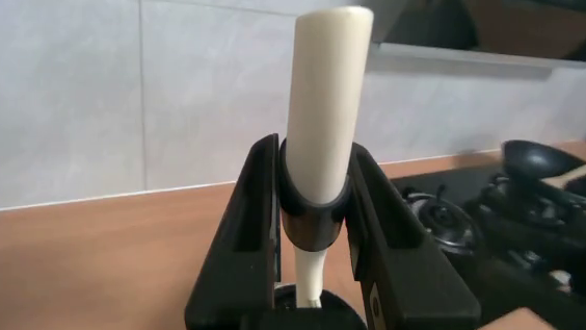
Q: Distance, the surface at (140, 285) to the surface at (413, 141)?
A: 88.2 centimetres
Q: does the surface at (486, 147) sit further than 60 centimetres away from the lens
A: Yes
Q: how far between the surface at (506, 131) and the surface at (150, 91)
A: 125.0 centimetres
Q: What's nearer the camera in this picture, the surface at (150, 91) or the surface at (562, 131)?
A: The surface at (150, 91)
Q: For the surface at (413, 141) and the surface at (506, 131), whose distance to the camera is larger?
A: The surface at (506, 131)
Q: Is the distance from the camera to the surface at (140, 285) smaller than the distance from the camera to the surface at (89, 154)?
A: Yes
